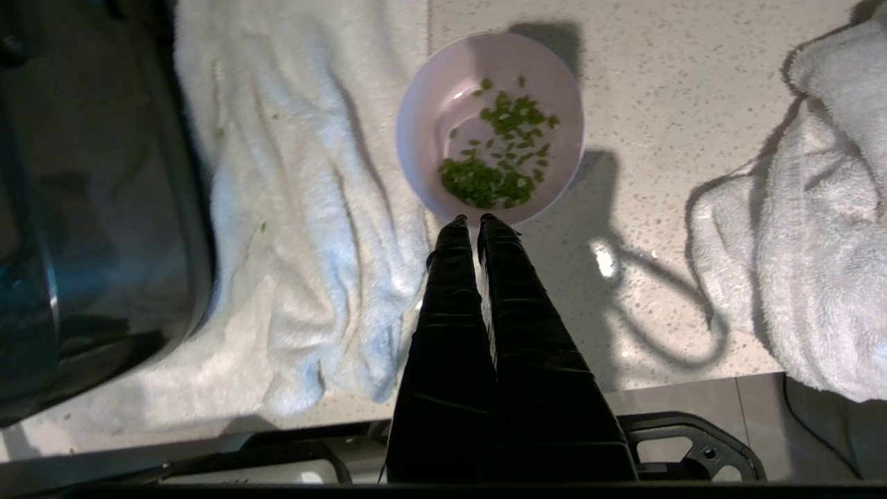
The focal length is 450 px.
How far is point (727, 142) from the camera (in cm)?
26.8
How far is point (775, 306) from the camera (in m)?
0.239
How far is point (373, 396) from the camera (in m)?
0.337
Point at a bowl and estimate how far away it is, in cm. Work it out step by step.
Location: (500, 59)
Edge pixels: (396, 128), (584, 128)
Span in the image = 584 - 396 = 188 px
True span ≈ 11.7 cm
Depth = focal length · true span / span in the image = 450 · 11.7 / 188 = 28.0 cm
